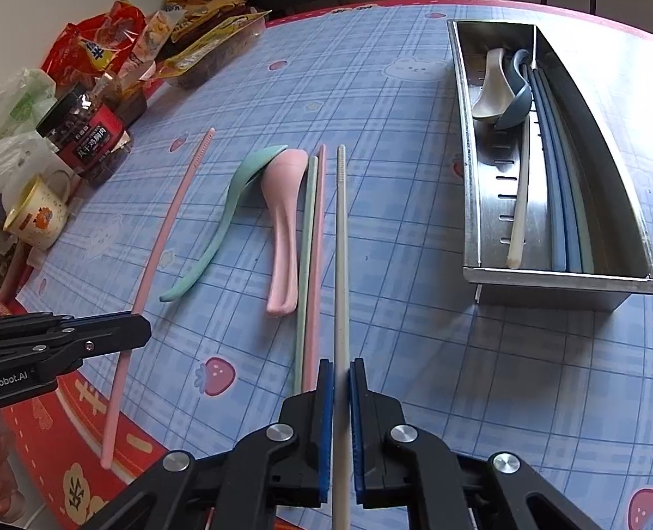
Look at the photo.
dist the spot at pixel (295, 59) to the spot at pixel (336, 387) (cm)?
40.7 cm
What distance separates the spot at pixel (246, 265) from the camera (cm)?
22.1 cm
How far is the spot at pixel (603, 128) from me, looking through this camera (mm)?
136 mm
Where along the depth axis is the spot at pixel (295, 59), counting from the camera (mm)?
373 mm
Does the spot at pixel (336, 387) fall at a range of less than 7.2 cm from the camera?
no
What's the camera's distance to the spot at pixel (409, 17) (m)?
0.361 m
